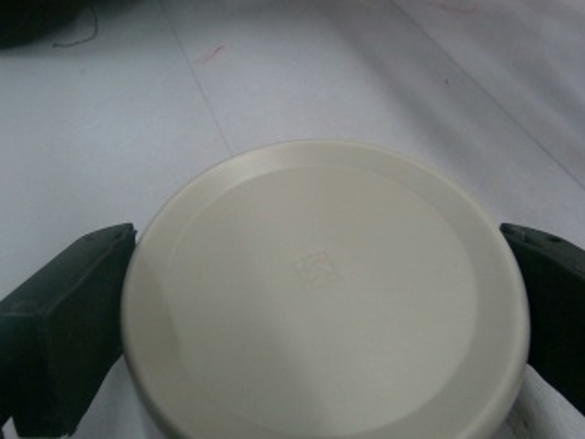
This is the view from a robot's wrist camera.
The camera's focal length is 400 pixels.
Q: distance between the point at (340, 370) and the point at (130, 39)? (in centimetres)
15.9
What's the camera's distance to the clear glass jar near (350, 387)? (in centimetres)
not in the image
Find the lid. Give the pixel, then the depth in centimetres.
(320, 302), 7.6 centimeters
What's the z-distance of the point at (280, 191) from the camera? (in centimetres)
9.0
